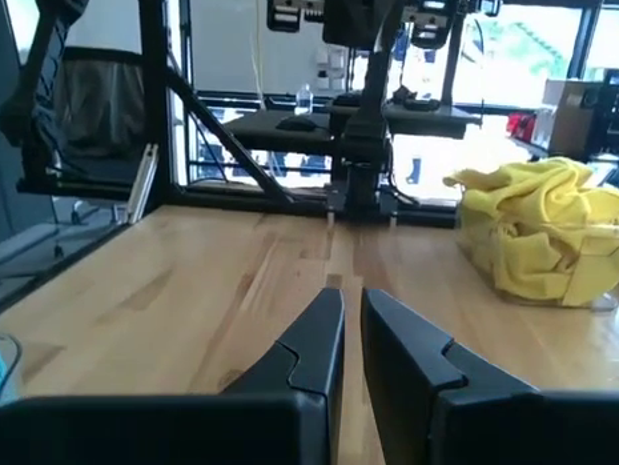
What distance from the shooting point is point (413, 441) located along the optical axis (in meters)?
0.07

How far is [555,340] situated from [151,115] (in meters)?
0.68

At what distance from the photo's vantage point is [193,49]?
3.34m

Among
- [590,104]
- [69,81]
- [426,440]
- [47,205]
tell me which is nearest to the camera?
[426,440]

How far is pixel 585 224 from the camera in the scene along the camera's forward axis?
0.48 meters

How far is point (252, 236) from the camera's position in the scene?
2.185ft

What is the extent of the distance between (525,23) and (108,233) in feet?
12.11

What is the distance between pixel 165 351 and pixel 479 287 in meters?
0.38

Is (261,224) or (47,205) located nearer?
(261,224)

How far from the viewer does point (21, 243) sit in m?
2.66

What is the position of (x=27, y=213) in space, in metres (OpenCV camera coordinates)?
(-1.801, -0.119, 2.763)

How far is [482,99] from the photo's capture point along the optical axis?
3.48 m

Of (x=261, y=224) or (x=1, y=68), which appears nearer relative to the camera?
(x=261, y=224)

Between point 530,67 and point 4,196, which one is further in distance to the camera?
point 530,67

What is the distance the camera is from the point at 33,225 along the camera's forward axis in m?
2.83

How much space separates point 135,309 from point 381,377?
0.42 meters

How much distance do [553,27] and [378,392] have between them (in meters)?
4.06

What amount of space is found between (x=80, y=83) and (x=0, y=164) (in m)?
0.69

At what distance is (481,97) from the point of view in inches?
136.74

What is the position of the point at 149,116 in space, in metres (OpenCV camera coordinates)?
(-0.271, -0.197, 0.736)

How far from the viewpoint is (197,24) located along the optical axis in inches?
129.33

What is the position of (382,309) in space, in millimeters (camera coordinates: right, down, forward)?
(15, 16, 90)

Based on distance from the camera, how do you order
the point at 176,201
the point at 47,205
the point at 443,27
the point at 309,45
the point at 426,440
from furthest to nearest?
the point at 309,45, the point at 47,205, the point at 176,201, the point at 443,27, the point at 426,440
